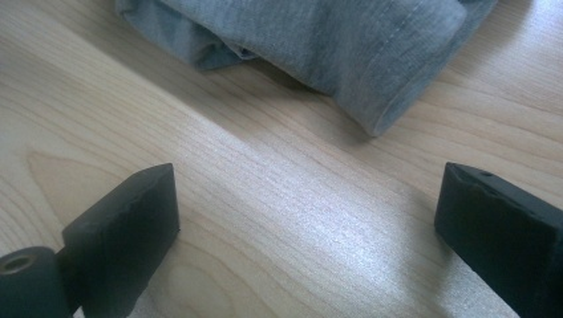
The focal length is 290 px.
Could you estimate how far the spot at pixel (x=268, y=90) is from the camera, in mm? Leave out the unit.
127

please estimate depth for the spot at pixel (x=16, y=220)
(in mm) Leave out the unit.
102

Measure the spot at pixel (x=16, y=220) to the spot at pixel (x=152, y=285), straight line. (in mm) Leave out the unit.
57

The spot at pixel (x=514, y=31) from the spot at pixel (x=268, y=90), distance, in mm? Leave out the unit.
126

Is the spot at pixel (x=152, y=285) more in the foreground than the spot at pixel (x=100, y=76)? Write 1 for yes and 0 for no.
1

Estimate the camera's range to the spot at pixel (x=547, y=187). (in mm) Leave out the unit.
104

